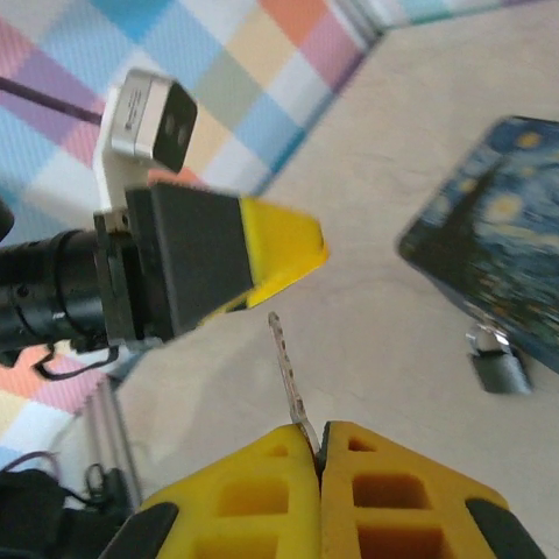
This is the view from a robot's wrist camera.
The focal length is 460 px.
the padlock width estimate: 29mm
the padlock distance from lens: 288mm
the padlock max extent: 48mm
